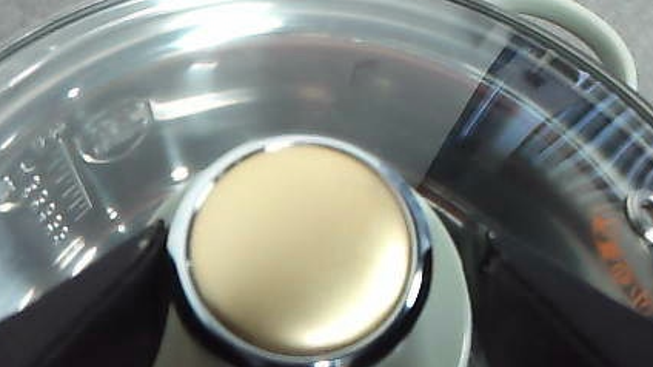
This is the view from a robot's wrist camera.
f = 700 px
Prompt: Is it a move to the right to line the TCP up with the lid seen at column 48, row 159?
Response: Nope

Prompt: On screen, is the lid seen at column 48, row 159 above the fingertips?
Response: Yep

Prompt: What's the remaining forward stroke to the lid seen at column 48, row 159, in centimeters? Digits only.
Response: 7.6

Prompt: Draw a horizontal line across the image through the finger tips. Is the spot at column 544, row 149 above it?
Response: Yep

